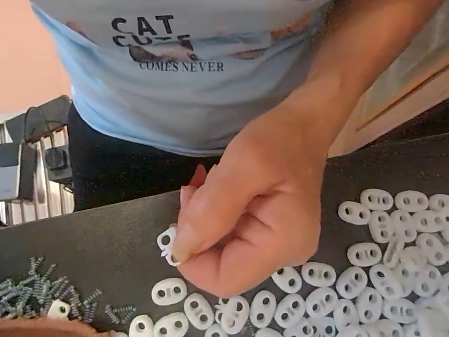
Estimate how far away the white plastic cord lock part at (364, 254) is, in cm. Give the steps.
Endpoints: (347, 254), (381, 254)
True size ≈ 2.4 cm
Size in pixels = 381 − 347 = 34 px
Focal length ≈ 260 px
Distance = focal length × true size ÷ size in pixels = 260 × 2.4 ÷ 34 = 18.4 cm
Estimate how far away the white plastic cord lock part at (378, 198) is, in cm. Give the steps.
Endpoints: (359, 198), (393, 199)
True size ≈ 2.4 cm
Size in pixels = √((393 − 359)² + (199 − 198)²) = 34 px
Distance = focal length × true size ÷ size in pixels = 260 × 2.4 ÷ 34 = 18.4 cm
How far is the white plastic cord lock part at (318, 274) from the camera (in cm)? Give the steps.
Endpoints: (301, 274), (336, 274)
True size ≈ 2.3 cm
Size in pixels = 336 − 301 = 35 px
Distance = focal length × true size ÷ size in pixels = 260 × 2.3 ÷ 35 = 17.1 cm
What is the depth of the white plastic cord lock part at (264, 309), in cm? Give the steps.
Endpoints: (268, 291), (256, 327)
True size ≈ 2.5 cm
Size in pixels = √((268 − 256)² + (327 − 291)²) = 38 px
Distance = focal length × true size ÷ size in pixels = 260 × 2.5 ÷ 38 = 17.1 cm
